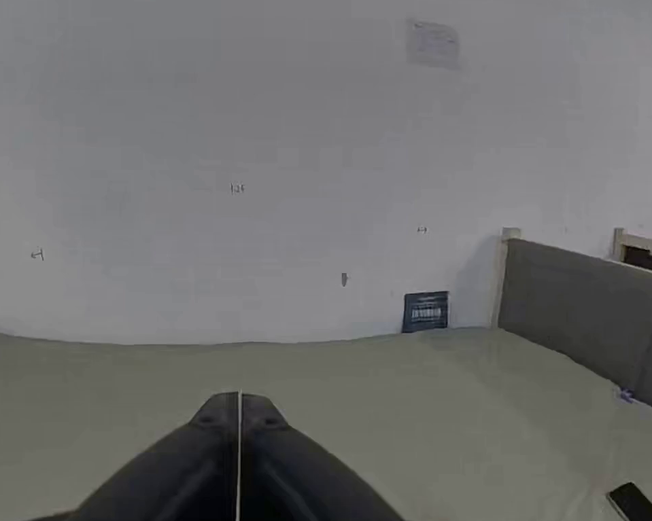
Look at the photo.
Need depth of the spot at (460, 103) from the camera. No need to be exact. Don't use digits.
One thousand two hundred twenty-five millimetres.
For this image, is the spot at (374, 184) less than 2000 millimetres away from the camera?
Yes.
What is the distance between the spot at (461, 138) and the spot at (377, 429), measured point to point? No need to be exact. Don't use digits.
Nine hundred seventy-six millimetres.
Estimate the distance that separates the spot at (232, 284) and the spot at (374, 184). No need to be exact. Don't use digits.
Five hundred thirty-seven millimetres.
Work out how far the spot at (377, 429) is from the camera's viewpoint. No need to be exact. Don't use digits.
Seven hundred thirty-two millimetres.
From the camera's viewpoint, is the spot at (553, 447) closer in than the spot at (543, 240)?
Yes.
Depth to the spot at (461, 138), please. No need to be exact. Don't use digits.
One thousand two hundred forty-nine millimetres.
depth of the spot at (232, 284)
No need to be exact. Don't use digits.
One thousand one hundred thirty-three millimetres.
